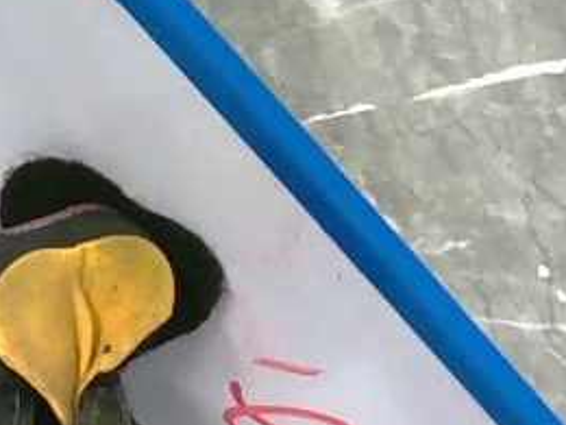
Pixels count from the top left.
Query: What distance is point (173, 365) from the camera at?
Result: 15.6 cm
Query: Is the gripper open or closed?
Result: Can't tell for sure
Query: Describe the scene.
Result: A white board with a blue edge lies across a grey, marble-like surface with white streaks. Red marks are drawn on the board near the bottom. At the lower left there is a yellow, two-lobed piece over a fuzzy black object.
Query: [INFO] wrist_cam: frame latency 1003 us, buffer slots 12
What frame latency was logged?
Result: 1003 us
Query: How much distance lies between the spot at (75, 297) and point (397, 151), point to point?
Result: 23.1 cm
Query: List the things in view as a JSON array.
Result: ["white board with blue edge", "red marks", "fuzzy black object", "yellow two-lobed piece", "grey marbled surface"]
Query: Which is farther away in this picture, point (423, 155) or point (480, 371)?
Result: point (423, 155)
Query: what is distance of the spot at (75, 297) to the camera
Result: 12.8 cm
